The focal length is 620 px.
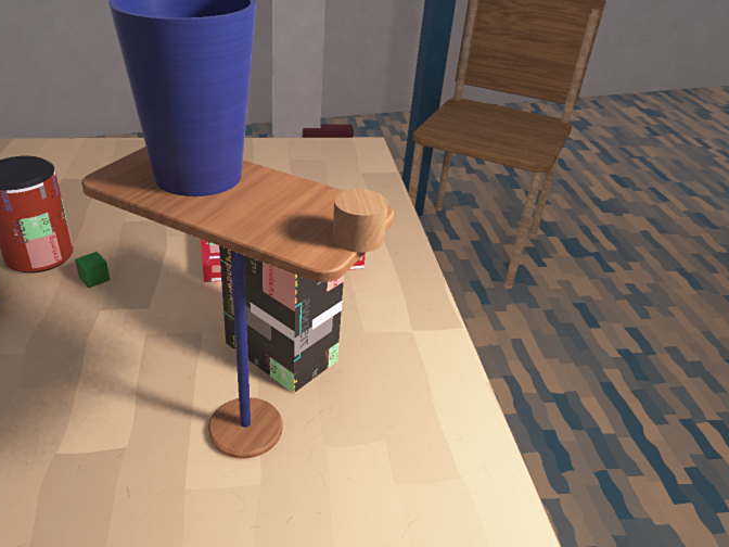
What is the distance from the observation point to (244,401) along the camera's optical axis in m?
0.487

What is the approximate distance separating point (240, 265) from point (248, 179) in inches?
2.26

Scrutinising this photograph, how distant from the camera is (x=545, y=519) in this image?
18.61 inches

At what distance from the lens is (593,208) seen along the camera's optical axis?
264.4 cm

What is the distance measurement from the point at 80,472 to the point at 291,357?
0.615 feet

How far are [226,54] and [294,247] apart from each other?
0.363 feet

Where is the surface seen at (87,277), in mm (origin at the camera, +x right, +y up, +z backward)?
(-295, -4, -640)

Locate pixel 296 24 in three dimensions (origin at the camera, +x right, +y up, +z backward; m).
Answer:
(-0.243, 0.886, -2.191)

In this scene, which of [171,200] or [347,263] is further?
[171,200]

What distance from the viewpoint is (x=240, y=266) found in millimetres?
412

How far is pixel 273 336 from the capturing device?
53.3cm

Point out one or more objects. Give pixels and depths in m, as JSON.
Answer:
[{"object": "cup", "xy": [189, 87], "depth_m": 0.331}, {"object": "cube", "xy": [92, 269], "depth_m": 0.640}, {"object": "can", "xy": [26, 213], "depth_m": 0.617}, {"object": "cylinder", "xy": [359, 220], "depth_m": 0.330}]

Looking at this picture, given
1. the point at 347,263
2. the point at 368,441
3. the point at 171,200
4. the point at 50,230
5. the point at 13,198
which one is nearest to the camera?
the point at 347,263

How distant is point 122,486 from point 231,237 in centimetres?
24.2

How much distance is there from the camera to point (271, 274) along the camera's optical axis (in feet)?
1.625

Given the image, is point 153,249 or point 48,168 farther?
point 153,249

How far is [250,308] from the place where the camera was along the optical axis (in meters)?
0.539

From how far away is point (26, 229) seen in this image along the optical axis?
626 mm
